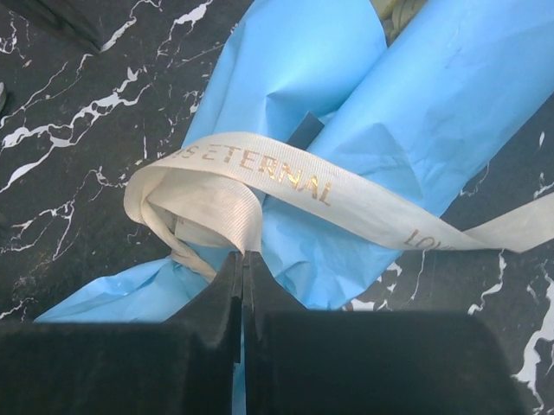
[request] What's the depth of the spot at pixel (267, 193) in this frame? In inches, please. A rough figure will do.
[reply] 6 in
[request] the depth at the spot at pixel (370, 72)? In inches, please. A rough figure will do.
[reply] 7 in
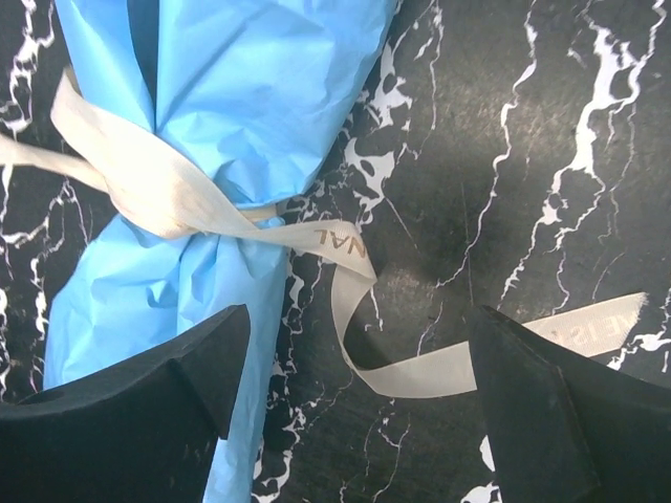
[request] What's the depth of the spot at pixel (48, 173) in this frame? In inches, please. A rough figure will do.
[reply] 12 in
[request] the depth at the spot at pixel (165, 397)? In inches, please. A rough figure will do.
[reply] 3 in
